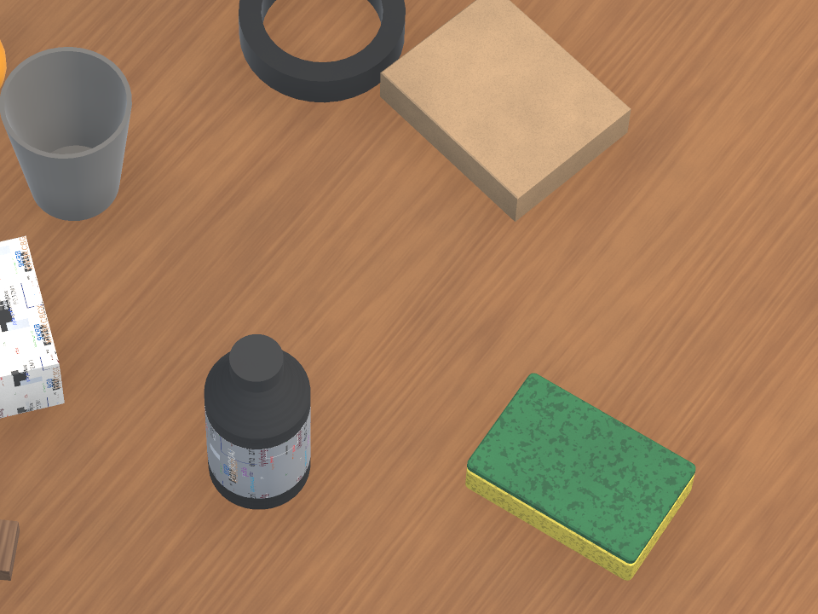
Need depth of the spot at pixel (378, 35) from the camera. [metres] Number only.

2.12

the depth at the box seen at (504, 104) (metres)? Number only.

2.09

Measure the sponge seen at (579, 476) to the bottle seen at (258, 424), straight line. [metres] Number only.

0.20

I want to know how far the cup seen at (68, 122) is from the camera. [metres] Number only.

2.08

Work out how far the bottle seen at (258, 424) is from the camera's viewpoint. [metres] Number only.

1.90

Need depth of the sponge seen at (579, 476) from the camera. [metres] Number only.

1.97

I'd like the distance from the camera to the spot at pixel (244, 55). [metres] Number only.

2.13

